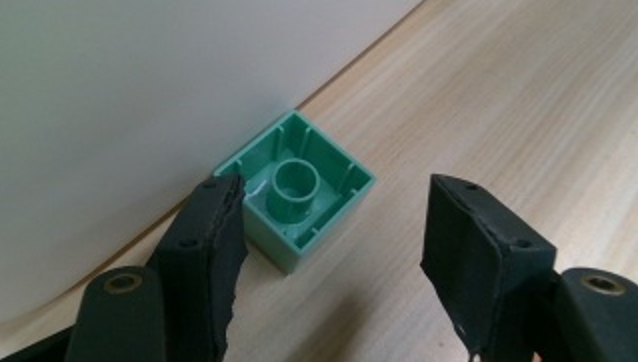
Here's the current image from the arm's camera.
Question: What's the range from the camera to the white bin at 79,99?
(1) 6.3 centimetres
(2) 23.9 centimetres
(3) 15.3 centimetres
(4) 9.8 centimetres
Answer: (1)

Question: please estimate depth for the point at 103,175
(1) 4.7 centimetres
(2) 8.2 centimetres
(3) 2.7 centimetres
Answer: (2)

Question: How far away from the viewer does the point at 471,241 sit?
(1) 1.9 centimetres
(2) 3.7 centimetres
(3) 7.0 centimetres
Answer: (3)

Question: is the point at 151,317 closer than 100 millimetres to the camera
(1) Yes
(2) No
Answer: (1)

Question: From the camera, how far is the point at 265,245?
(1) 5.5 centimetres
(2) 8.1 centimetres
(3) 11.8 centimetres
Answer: (3)

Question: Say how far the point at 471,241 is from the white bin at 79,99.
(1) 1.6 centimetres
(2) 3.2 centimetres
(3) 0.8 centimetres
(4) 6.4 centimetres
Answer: (4)

